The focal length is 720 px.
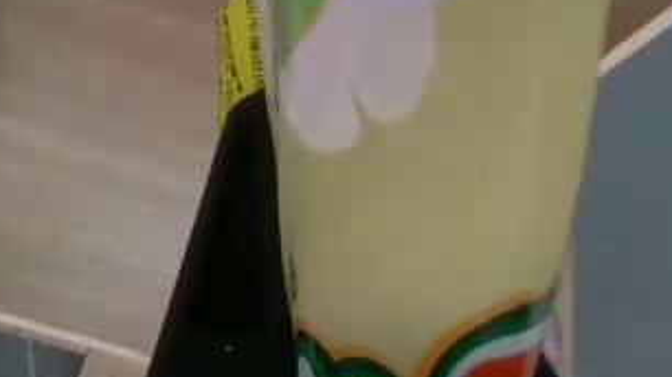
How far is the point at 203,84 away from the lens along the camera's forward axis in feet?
1.879

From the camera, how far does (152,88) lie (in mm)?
554

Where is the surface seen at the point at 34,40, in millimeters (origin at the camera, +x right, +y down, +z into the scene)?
(-232, -114, 526)

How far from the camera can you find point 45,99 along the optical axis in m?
0.515

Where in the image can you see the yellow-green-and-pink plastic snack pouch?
(424, 47)

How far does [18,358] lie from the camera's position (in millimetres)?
1098

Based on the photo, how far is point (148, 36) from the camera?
0.567 m

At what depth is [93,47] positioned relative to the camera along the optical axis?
0.544 meters

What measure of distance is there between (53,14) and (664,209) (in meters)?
1.541

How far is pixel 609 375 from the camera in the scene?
1.550 meters

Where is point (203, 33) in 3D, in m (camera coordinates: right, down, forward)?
(-0.110, -0.129, 0.586)

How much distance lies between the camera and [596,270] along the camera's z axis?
65.05 inches
